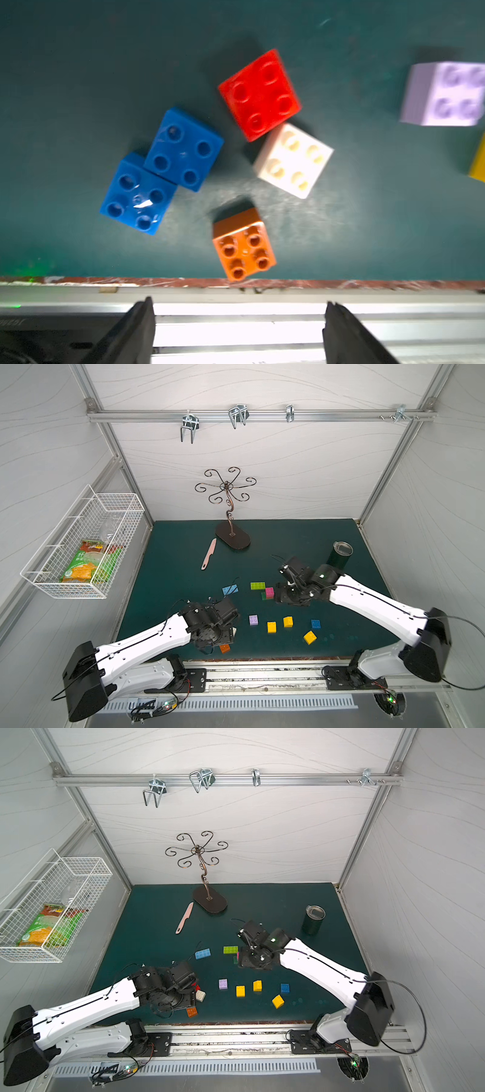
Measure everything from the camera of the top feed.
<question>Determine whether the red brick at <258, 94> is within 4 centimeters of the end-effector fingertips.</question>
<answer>no</answer>
